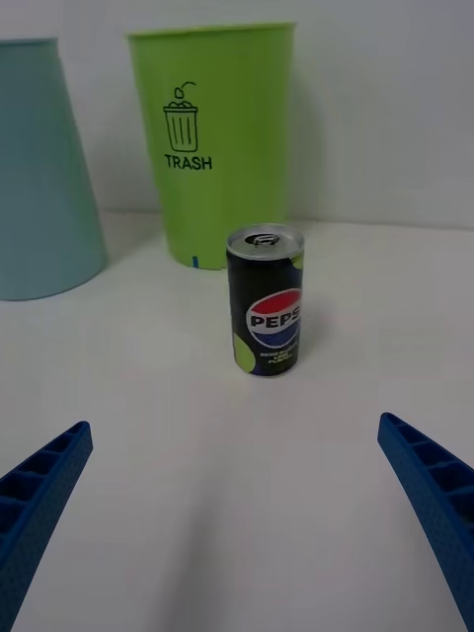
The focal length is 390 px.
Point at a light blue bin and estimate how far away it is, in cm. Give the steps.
Location: (40, 174)
Edge pixels: (53, 39), (53, 294)
Apparent size = 294 - 39 = 255 px
True size: about 23.3 cm
Distance = focal length * true size / apparent size = 390 * 23.3 / 255 = 35.6 cm
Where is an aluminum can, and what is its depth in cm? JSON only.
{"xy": [264, 301], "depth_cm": 25.6}
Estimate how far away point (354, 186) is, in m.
0.50
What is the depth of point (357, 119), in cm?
45.0
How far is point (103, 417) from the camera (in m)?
0.27
